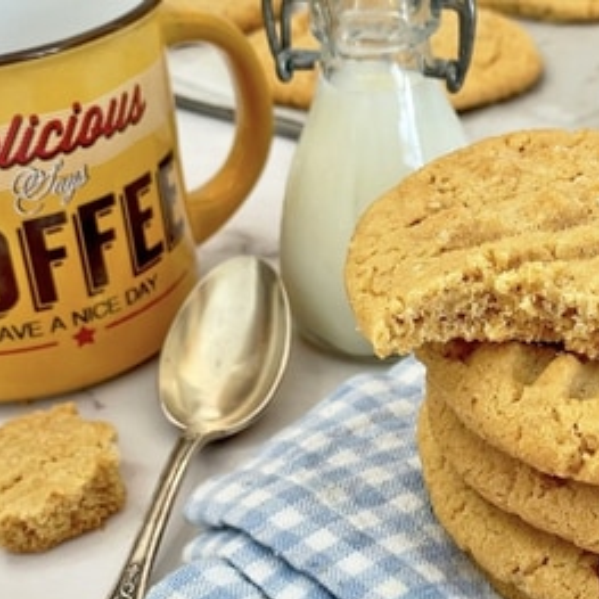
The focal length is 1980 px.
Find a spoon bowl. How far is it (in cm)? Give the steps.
Pixel: (226, 349)
Opposite edges: (194, 431), (260, 260)
Size in the image = sqrt((260 - 194)**2 + (431 - 260)**2) = 183 px
Real size ~ 3.8 cm
Distance = focal length * real size / size in the image = 1980 * 3.8 / 183 = 41.1 cm
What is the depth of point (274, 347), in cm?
41.4
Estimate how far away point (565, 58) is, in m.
0.57
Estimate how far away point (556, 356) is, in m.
0.33
